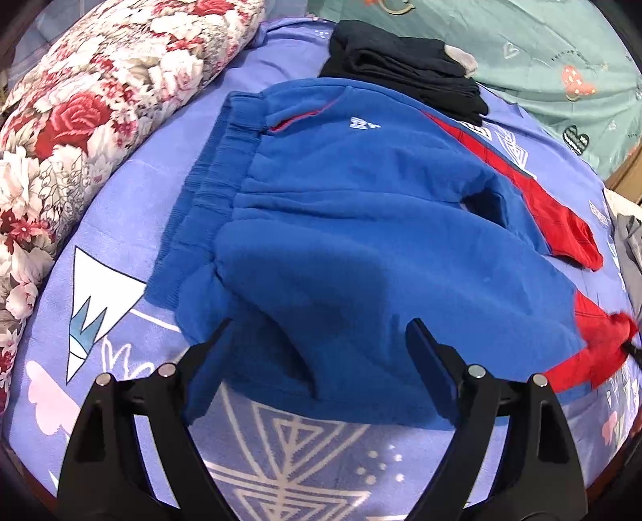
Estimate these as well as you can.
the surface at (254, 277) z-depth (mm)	140
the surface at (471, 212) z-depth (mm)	201
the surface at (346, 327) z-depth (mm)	132
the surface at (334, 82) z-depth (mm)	219
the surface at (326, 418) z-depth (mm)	118
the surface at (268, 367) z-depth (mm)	124
